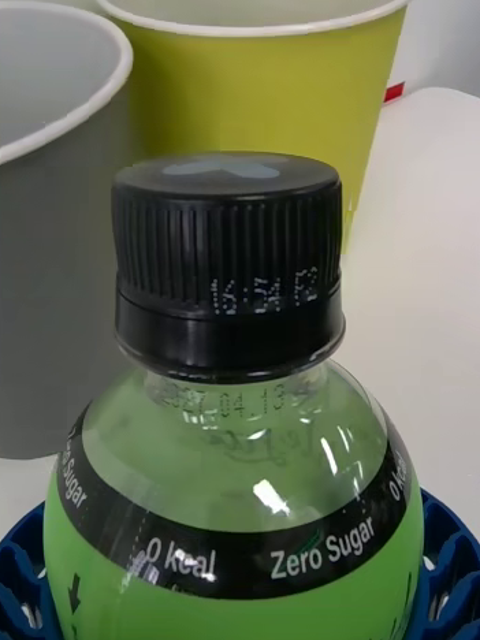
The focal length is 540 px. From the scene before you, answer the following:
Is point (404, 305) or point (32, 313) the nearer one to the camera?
point (32, 313)

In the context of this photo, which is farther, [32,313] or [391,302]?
[391,302]

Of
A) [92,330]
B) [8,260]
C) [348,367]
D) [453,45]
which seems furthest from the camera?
[453,45]

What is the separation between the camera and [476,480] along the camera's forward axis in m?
0.342

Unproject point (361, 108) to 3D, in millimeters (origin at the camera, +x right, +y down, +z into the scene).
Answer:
(79, -137, 341)

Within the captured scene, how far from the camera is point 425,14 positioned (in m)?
0.615

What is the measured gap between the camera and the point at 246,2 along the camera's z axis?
43.4cm

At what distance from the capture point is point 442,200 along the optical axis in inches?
21.37

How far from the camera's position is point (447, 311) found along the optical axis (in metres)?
0.440

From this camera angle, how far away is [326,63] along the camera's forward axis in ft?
0.967

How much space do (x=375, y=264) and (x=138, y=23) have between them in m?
0.287

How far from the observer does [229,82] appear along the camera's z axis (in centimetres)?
29.7

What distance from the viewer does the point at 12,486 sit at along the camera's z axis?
0.352 metres

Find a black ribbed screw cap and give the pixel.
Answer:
(229, 257)

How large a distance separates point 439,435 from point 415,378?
4.9 cm

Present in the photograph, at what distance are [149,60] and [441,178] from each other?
38.1cm

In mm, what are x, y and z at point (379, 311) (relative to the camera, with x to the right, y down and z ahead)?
(115, -8, 444)

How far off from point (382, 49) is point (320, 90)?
4.7cm
